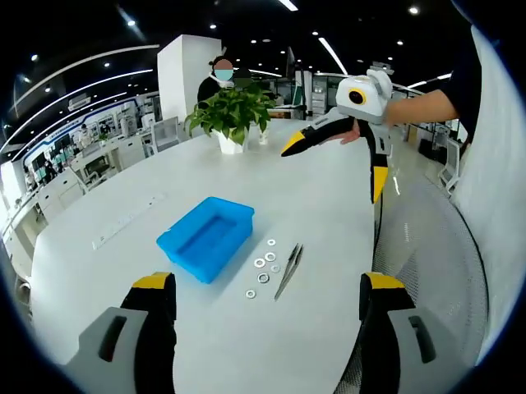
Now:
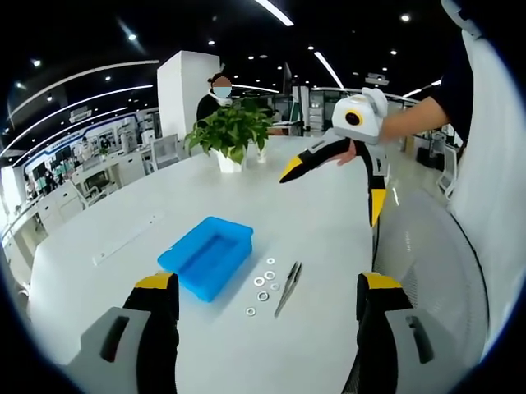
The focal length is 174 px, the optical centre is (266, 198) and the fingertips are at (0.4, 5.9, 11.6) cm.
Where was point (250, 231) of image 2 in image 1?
[251, 211]
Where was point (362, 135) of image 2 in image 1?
[366, 115]
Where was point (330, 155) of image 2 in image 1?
[333, 133]
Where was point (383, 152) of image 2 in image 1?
[386, 132]
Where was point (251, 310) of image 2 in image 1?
[250, 292]
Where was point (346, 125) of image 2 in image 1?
[349, 104]
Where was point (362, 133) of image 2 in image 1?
[365, 112]
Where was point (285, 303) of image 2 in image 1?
[285, 286]
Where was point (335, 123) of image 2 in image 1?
[339, 101]
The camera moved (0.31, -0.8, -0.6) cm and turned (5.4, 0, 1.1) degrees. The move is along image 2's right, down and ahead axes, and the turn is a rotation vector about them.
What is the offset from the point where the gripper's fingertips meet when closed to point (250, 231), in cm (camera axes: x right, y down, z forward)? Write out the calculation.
In image 1: (251, 211)
Lens distortion: small
Corrected for the turn = (251, 211) rotated by (-5.4, 0, -1.1) degrees = (251, 228)
Disparity in y = 228 - 231 = -3 px, too small to triangulate
Depth by eye ≈ 33.7 cm
Right of the camera = (x - centre x) × depth / focal length = (250 - 266) × 33.7 / 174 = -3.1 cm
Down from the camera = (y - centre y) × depth / focal length = (231 - 198) × 33.7 / 174 = 6.4 cm
Offset = (right, down, depth) - fingertips = (-3.1, 6.4, 33.7) - (0.4, 5.9, 11.6) = (-3.5, 0.5, 22.1) cm
Would closing now pinch that exact spot? no
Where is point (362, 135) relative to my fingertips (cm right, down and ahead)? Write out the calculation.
In image 1: (366, 115)
Lens distortion: too large to triangulate
Depth by eye ≈ 21.7 cm
Right of the camera ≈ 14.3 cm
Down from the camera ≈ -9.2 cm
Offset = (right, down, depth) - fingertips = (14.3, -9.2, 21.7) - (0.4, 5.9, 11.6) = (13.9, -15.1, 10.1) cm
Would closing now pinch that exact spot? no
